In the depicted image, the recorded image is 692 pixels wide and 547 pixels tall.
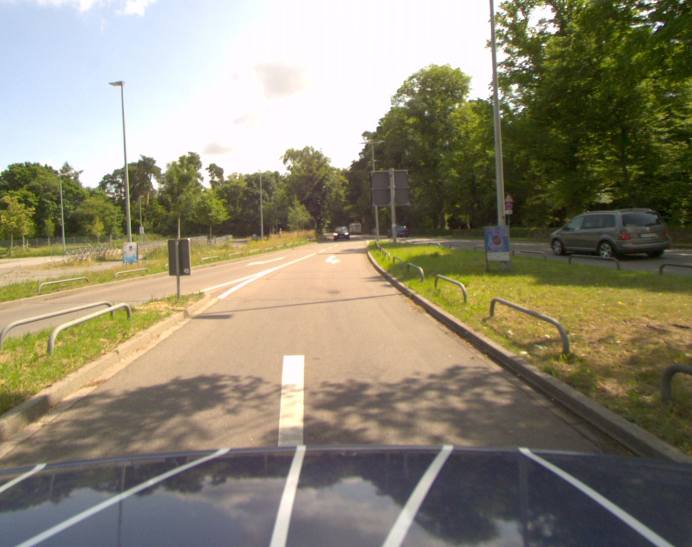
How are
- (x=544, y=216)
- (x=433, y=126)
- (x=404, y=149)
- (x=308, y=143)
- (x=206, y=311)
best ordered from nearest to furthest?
(x=206, y=311) → (x=544, y=216) → (x=433, y=126) → (x=404, y=149) → (x=308, y=143)

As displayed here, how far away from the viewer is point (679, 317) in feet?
21.7

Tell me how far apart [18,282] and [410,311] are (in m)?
15.9

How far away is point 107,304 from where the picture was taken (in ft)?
33.6

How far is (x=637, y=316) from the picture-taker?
22.5 feet

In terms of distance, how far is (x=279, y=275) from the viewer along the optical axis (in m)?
15.0

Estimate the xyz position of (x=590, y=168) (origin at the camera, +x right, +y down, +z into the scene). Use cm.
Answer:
(1520, -676, 2866)

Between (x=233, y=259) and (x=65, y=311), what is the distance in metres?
12.9

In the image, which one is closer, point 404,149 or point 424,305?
point 424,305

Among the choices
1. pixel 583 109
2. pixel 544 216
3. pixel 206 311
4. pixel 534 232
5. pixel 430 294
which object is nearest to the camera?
pixel 206 311

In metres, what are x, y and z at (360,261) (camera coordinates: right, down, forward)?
(0.54, -0.65, 20.53)

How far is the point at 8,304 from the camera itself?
33.2 ft

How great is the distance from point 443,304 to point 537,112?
80.1ft

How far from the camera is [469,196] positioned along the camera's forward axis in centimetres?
4641

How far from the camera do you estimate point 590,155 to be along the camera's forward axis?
2737 centimetres

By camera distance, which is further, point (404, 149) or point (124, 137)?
point (404, 149)

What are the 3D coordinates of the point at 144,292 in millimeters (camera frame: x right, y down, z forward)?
(-5924, 541, 12191)

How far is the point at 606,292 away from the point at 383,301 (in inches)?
166

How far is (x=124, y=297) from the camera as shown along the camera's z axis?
11415 millimetres

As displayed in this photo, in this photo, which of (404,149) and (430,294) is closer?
(430,294)

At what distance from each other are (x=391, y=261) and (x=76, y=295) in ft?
36.3

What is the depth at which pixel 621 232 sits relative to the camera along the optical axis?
14.7m

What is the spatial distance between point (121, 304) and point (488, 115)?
29622mm
